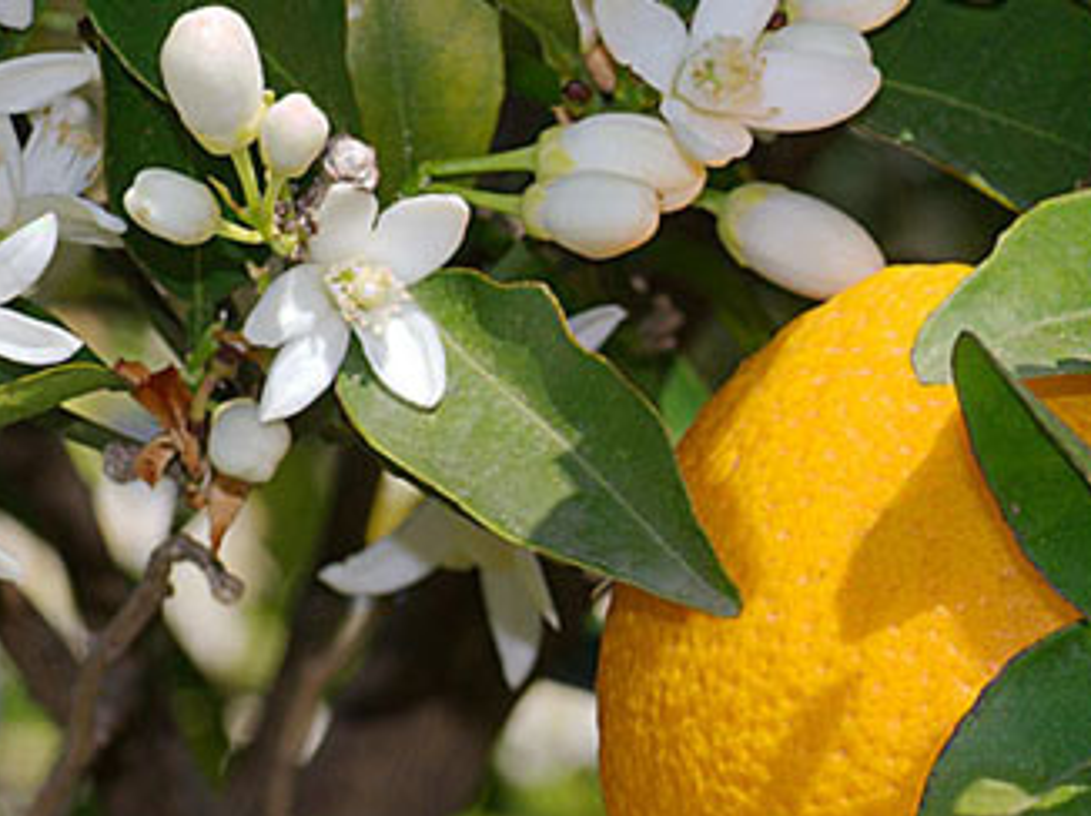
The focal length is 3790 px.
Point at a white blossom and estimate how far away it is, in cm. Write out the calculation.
Pixel: (359, 299)
Edge pixels: (269, 419), (433, 195)
Size in the image = sqrt((433 - 269)^2 + (419 - 195)^2) = 278 px
Physical size ≈ 2.5 cm
Distance = focal length * physical size / size in the image = 3790 * 2.5 / 278 = 34.1 cm
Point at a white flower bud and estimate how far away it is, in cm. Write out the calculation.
Pixel: (624, 155)
Edge pixels: (543, 135), (704, 175)
Size in the image = sqrt((704 - 543)^2 + (175 - 135)^2) = 166 px
Physical size ≈ 1.5 cm
Distance = focal length * physical size / size in the image = 3790 * 1.5 / 166 = 34.2 cm
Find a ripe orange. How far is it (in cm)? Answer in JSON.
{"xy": [861, 737], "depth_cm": 33.0}
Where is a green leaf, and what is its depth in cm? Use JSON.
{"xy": [1075, 767], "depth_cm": 31.3}
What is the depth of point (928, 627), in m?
0.33
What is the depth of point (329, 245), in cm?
34.5
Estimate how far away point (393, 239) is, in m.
0.35
